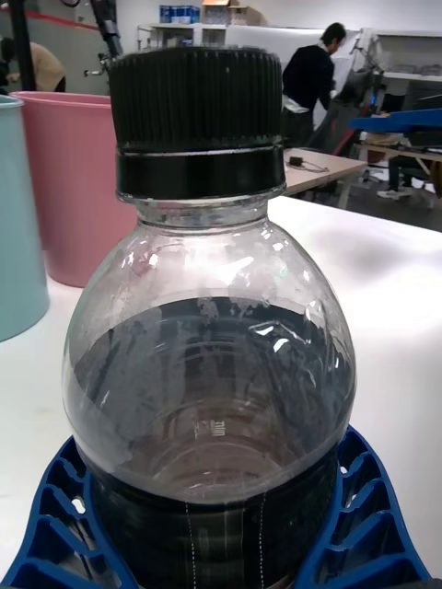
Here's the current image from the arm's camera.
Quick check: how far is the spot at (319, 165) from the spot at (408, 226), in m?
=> About 1.278 m.
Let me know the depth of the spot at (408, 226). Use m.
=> About 0.823 m.
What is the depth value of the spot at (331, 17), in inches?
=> About 220.1 in.
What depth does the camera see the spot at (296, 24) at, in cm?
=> About 585.9 cm.
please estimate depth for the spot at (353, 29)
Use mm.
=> About 5479 mm.
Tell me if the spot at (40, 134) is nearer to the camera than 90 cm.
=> Yes.
